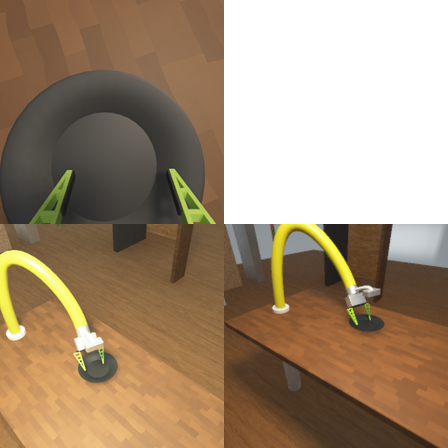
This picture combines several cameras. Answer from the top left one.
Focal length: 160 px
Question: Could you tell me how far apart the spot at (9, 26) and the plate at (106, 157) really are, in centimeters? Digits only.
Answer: 16.7

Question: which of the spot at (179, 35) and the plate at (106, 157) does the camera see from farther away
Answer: spot at (179, 35)

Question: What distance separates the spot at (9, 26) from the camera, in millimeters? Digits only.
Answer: 176

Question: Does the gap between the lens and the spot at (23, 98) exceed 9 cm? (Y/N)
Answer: Y

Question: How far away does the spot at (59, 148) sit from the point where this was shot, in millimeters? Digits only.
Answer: 150

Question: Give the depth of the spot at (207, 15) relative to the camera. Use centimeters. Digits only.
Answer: 17.3

